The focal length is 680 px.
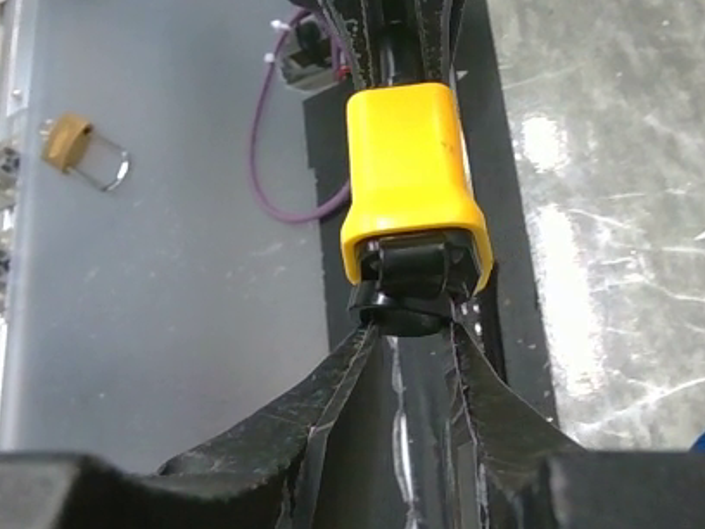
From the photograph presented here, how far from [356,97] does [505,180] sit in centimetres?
34.0

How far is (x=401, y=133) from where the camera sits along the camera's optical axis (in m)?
0.134

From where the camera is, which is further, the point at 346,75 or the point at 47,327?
the point at 47,327

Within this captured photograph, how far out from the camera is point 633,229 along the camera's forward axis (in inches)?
15.84

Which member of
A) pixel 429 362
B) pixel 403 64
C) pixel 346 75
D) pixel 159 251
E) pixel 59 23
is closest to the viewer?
pixel 403 64

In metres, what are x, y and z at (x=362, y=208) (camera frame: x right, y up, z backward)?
(0.002, 0.011, -0.130)

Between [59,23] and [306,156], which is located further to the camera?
[59,23]

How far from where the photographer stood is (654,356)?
37.8cm

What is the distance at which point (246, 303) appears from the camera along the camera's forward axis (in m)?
0.553

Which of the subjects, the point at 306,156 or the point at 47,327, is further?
the point at 47,327

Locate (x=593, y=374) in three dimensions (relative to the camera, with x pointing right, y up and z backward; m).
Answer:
(0.144, -0.066, -0.395)

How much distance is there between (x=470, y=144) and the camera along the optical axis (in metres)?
0.486

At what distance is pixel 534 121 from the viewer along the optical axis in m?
0.458

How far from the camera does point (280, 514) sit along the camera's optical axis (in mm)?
71

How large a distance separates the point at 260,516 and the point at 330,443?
35 mm

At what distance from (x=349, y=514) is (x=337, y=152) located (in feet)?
1.444

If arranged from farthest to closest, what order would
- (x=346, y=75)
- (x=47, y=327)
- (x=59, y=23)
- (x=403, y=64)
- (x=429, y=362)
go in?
(x=59, y=23), (x=47, y=327), (x=346, y=75), (x=429, y=362), (x=403, y=64)

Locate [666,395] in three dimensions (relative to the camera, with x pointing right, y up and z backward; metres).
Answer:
(0.178, -0.074, -0.369)

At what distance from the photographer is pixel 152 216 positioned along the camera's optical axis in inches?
25.24

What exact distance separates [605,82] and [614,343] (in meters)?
0.175

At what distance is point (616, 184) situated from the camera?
416 mm

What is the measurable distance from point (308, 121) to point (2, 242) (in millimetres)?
397

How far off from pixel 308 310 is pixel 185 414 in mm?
136
